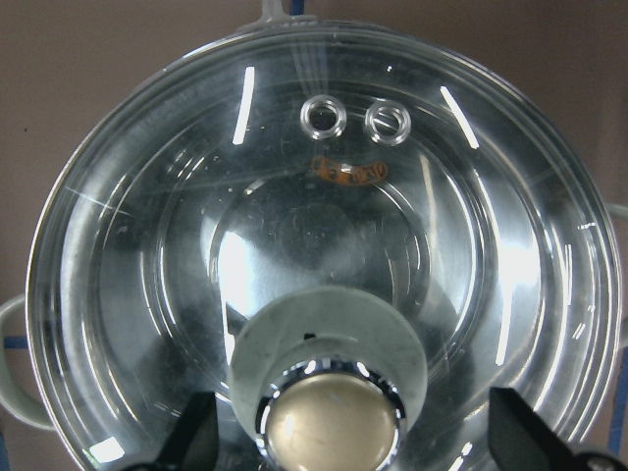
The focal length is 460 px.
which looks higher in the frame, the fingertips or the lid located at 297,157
the lid located at 297,157

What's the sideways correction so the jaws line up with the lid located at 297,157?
2.3 cm to the left

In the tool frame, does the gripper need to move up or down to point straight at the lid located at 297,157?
up

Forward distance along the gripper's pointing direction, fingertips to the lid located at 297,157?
11.0 cm

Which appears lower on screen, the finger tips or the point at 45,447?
the point at 45,447

